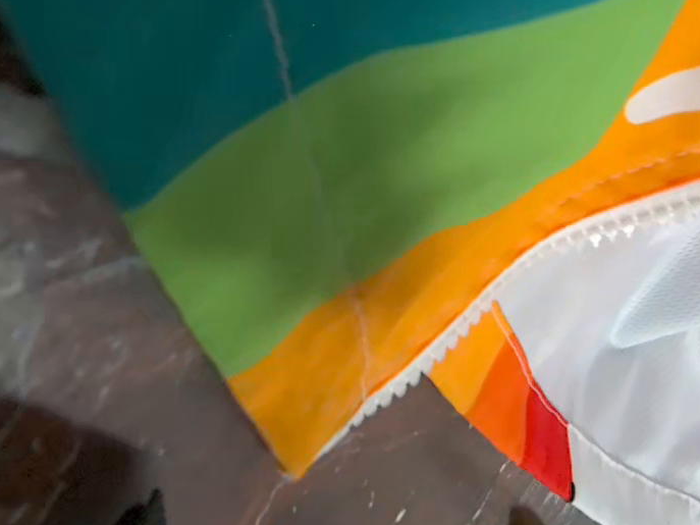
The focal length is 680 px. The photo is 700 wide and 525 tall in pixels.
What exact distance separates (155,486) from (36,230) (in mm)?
51

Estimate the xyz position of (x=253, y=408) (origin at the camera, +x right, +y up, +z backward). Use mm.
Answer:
(-15, -19, -106)

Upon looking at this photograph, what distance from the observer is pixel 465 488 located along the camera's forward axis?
23.6 centimetres

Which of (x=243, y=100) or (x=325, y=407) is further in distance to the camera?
(x=325, y=407)

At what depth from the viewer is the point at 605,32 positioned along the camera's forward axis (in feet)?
0.294

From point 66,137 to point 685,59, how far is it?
0.097m

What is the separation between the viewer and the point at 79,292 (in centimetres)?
7.2

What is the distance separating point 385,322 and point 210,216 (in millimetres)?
44

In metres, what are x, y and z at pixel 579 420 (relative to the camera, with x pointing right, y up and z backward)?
(0.069, -0.043, -0.221)

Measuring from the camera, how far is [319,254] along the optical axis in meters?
0.092

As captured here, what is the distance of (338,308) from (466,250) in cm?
2.3

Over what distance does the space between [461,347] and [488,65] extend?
0.241ft

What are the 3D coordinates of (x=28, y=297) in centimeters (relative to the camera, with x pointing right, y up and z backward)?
(-3.2, -0.3, -6.8)

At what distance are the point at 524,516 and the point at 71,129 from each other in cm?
7.2

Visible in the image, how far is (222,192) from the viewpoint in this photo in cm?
7.5

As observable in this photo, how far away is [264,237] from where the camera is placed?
84 millimetres

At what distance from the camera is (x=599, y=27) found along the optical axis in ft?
0.288

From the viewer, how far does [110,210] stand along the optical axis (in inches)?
2.71

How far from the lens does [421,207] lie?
0.097m

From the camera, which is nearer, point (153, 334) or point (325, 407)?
point (153, 334)
